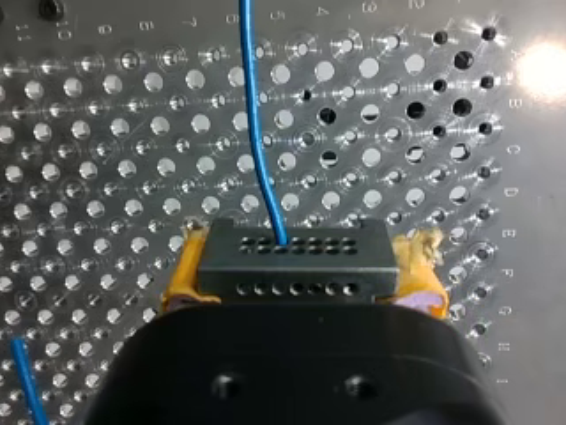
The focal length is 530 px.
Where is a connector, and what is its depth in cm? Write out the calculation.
Location: (292, 255)
Opposite edges: (200, 260), (395, 260)
Apparent size = 395 - 200 = 195 px
Actual size ≈ 4.2 cm
Distance from the camera = focal length × actual size / apparent size = 530 × 4.2 / 195 = 11.4 cm
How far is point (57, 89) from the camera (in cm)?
25.6
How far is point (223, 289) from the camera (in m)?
0.114
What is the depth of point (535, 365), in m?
0.272
